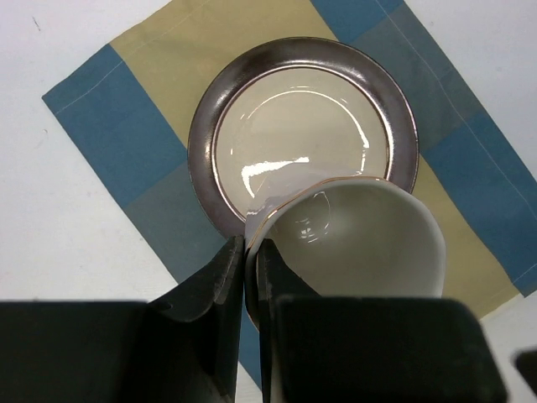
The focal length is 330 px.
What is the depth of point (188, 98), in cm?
34.4
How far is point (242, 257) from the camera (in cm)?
13.0
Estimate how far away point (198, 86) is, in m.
0.344
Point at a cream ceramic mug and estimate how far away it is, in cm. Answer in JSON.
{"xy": [349, 231], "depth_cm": 20.2}
